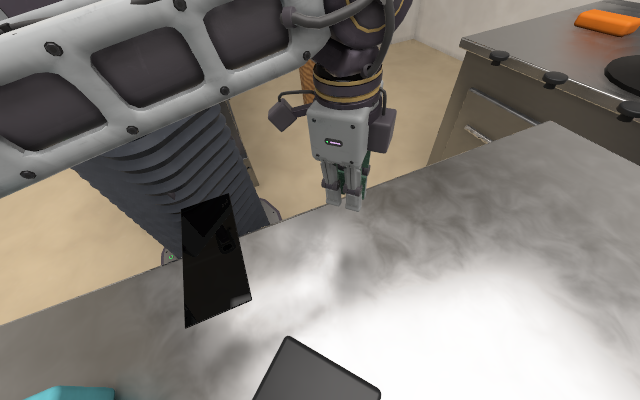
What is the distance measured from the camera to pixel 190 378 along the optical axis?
32.2cm

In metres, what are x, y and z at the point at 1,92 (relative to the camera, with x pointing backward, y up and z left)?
(-0.119, 0.053, 0.157)

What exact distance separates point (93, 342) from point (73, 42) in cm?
44.1

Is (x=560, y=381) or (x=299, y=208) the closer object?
(x=560, y=381)

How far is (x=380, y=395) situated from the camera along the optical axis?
287mm

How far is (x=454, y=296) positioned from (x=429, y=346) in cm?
8.4

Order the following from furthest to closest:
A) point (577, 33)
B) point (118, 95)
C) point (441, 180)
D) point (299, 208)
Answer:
point (299, 208) > point (577, 33) > point (441, 180) > point (118, 95)

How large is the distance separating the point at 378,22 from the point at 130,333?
500 millimetres

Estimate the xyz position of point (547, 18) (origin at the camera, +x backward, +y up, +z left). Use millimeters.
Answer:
(-1073, 809, -1015)

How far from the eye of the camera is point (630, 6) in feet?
3.562

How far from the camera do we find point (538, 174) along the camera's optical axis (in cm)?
49.7

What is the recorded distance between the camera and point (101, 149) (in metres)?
0.145

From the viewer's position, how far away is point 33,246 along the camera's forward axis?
1548 millimetres

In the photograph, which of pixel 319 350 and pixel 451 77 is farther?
pixel 451 77

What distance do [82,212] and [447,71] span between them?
11.536ft

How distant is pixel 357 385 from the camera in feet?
0.959

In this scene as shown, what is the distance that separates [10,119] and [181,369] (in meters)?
0.343

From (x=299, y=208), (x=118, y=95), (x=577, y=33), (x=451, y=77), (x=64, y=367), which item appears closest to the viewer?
(x=118, y=95)

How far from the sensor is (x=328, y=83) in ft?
0.668

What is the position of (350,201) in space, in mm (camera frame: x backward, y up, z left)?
(-326, -2, -41)

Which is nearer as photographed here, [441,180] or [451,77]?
[441,180]

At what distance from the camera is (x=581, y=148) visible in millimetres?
534

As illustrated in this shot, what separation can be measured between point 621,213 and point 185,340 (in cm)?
75.5
